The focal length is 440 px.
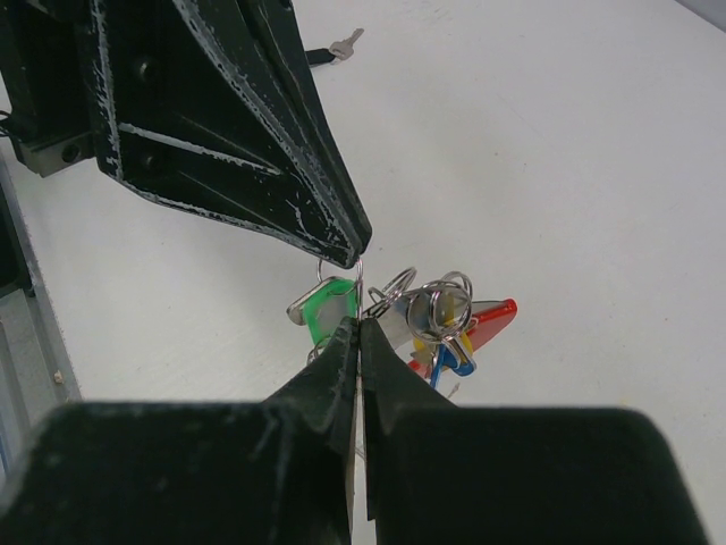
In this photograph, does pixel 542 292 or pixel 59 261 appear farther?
pixel 59 261

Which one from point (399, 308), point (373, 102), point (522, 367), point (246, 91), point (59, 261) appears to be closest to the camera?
point (246, 91)

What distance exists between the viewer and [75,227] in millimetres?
388

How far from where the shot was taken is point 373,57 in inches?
18.26

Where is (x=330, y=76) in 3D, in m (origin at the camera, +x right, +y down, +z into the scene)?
(-0.035, -0.205, 0.454)

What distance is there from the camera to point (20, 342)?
0.345m

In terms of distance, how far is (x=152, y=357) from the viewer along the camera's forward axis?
0.334 metres

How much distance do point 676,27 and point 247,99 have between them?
55.1 cm

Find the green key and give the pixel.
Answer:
[323, 304]

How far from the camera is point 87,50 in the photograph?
0.113 meters

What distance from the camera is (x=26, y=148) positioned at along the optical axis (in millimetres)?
122

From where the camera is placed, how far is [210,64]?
0.118 m

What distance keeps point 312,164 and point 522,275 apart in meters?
0.266

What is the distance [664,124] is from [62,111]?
47.6 centimetres

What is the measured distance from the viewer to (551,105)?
42.6 cm

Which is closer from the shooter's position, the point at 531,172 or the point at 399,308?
the point at 399,308

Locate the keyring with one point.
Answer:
(425, 298)

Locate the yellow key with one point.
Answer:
(425, 342)

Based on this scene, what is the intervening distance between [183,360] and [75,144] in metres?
0.231

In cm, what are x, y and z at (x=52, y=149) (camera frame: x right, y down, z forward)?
(-9.0, -3.7, 12.6)
